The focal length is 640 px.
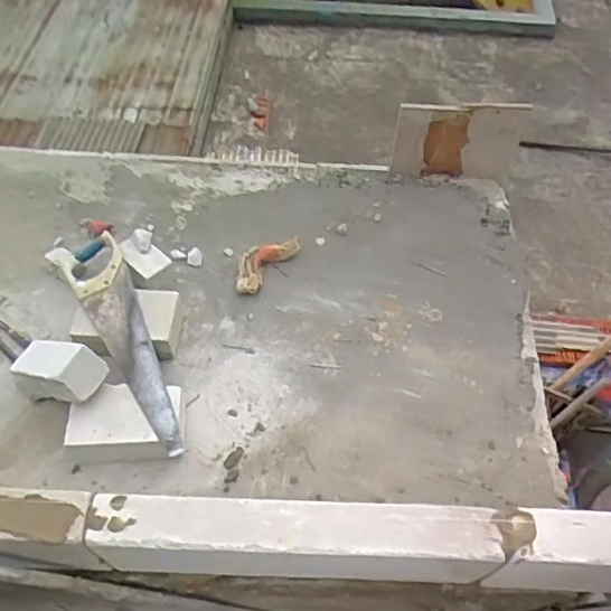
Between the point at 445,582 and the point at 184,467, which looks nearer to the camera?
the point at 445,582

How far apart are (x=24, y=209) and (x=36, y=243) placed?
4.29 inches

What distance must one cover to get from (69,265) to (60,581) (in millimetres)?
628

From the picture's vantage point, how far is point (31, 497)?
0.943 m

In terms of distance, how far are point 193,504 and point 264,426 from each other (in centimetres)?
31.7

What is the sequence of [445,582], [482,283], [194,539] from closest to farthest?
[194,539] < [445,582] < [482,283]

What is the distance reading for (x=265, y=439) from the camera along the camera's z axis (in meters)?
1.220

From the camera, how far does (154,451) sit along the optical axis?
118.4 cm

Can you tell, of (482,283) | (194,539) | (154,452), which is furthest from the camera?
(482,283)

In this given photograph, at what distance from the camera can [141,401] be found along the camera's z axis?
1.186 m

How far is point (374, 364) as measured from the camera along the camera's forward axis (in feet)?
4.289

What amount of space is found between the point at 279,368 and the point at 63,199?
2.323ft

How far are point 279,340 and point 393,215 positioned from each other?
1.438 ft

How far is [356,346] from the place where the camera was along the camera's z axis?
52.72 inches

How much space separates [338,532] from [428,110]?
3.149 ft

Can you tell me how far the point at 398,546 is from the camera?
0.900 m

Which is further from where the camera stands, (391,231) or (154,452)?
(391,231)

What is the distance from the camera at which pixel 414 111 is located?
146.2 cm

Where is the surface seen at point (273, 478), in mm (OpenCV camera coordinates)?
(-59, 318, 1173)

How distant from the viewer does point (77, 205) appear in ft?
5.083

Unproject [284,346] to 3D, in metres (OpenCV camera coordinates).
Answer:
(-0.043, 0.085, 1.329)

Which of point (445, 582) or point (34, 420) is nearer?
point (445, 582)

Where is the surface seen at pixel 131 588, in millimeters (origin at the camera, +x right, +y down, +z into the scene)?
(-299, 486, 1095)
